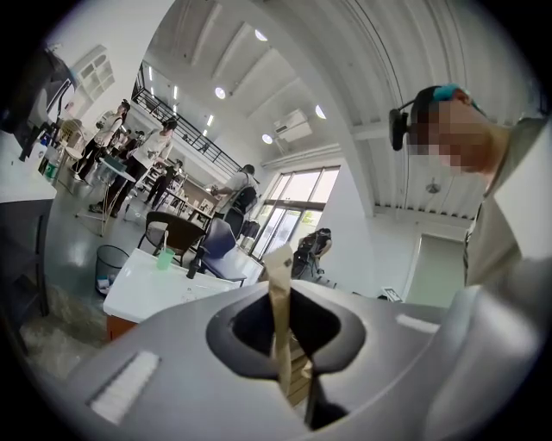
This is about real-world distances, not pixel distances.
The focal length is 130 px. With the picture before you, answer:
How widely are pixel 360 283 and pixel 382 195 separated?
1.791 meters

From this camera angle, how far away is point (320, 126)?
4.051 meters

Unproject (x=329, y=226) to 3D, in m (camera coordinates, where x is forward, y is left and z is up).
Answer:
(3.199, -1.265, -0.163)

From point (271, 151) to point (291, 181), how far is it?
2250 mm

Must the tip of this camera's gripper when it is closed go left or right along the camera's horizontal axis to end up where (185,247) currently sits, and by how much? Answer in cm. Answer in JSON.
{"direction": "left", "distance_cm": 80.6}

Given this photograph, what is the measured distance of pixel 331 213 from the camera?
10.881 ft

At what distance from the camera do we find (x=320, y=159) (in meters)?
4.628

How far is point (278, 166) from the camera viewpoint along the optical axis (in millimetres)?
6067

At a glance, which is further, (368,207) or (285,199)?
(285,199)

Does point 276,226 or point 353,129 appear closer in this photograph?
point 353,129

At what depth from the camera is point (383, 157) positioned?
150.8 cm

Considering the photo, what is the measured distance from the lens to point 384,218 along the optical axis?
2369mm

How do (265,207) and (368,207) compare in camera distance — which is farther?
(265,207)

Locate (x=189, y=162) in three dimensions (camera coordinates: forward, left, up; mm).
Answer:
(4763, 3927, 2513)

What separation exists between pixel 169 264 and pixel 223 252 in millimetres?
868

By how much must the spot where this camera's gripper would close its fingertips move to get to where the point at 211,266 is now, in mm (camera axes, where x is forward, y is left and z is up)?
(885, 578, -344)

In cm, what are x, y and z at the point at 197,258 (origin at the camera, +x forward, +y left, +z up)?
(56.7, 40.5, -19.3)

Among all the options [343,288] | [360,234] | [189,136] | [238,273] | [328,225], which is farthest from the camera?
[189,136]

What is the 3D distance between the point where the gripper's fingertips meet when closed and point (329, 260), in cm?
300.6

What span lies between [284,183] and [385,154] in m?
4.578

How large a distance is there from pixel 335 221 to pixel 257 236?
307.9 centimetres

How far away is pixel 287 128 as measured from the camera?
165.27 inches

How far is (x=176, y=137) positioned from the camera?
12.618 ft

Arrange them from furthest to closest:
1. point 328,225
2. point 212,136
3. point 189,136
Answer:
point 212,136 → point 189,136 → point 328,225

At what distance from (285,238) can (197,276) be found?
3785 millimetres

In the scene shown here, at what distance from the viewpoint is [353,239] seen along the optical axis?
264.5cm

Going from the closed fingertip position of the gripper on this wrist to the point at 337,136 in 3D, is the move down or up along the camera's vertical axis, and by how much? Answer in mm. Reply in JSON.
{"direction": "up", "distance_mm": 1090}
